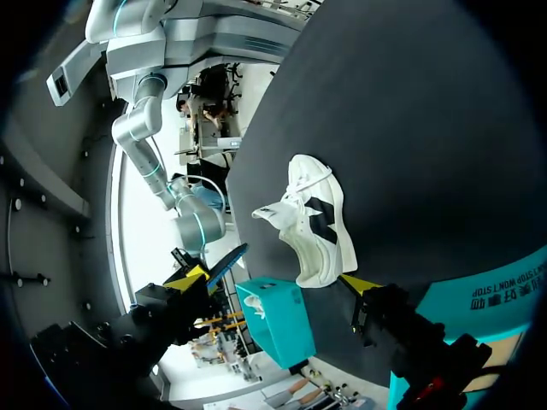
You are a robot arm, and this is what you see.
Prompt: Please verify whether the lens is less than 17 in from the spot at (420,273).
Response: yes

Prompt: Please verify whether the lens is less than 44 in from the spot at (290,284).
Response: yes

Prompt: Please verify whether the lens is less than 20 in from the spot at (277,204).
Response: yes

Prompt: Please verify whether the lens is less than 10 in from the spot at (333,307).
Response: no

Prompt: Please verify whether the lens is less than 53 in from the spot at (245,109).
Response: no

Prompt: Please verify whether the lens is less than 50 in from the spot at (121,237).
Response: no

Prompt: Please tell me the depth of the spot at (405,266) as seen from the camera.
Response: about 9.0 in

